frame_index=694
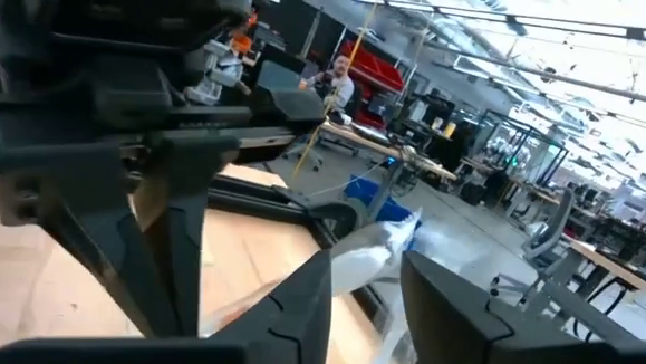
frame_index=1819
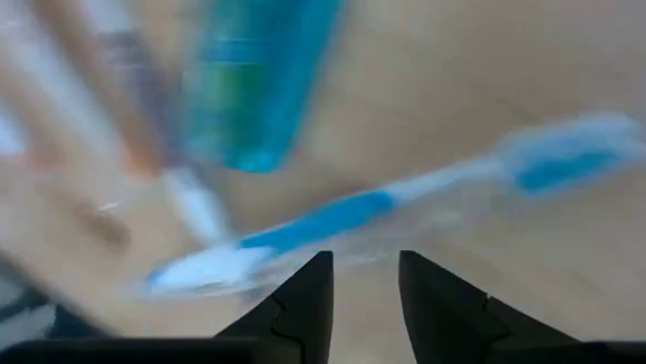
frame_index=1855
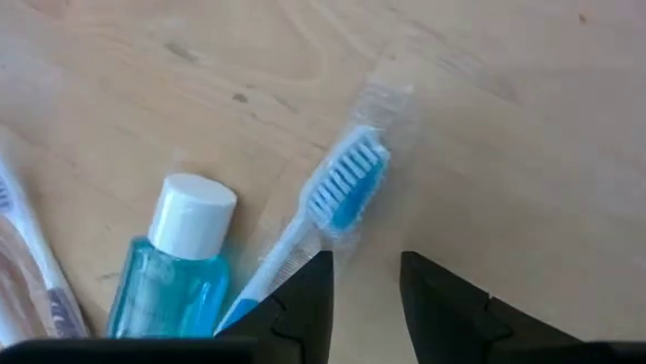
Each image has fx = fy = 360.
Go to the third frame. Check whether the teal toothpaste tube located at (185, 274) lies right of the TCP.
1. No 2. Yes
1
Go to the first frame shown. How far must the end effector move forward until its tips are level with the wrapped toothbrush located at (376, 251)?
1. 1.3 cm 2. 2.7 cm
2
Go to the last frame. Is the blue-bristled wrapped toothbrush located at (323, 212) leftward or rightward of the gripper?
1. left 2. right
1
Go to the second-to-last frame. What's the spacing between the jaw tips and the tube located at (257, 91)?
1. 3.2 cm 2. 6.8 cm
2
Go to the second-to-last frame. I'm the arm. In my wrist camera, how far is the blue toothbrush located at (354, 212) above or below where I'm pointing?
0.5 cm up
